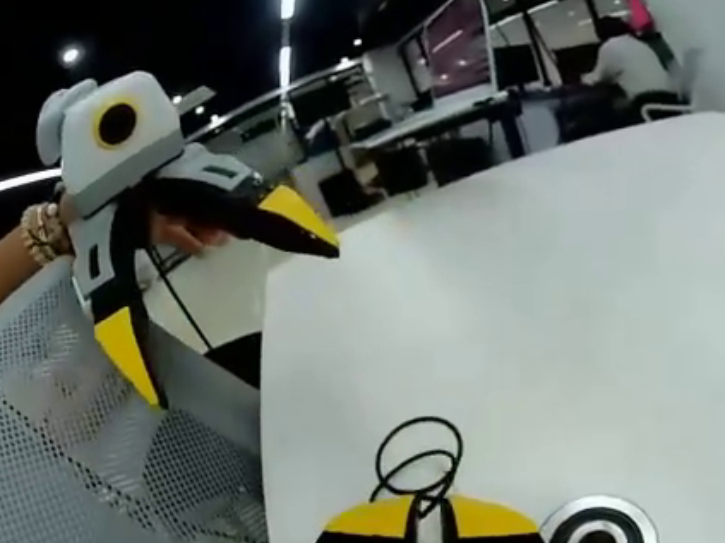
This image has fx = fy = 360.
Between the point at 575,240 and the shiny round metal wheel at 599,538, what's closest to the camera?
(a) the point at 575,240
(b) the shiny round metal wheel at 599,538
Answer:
b
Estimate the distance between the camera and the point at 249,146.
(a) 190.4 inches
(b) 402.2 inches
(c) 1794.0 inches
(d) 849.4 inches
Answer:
a
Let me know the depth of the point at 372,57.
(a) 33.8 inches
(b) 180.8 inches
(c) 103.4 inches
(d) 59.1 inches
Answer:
b
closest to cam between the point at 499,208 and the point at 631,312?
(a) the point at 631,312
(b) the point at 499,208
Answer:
a
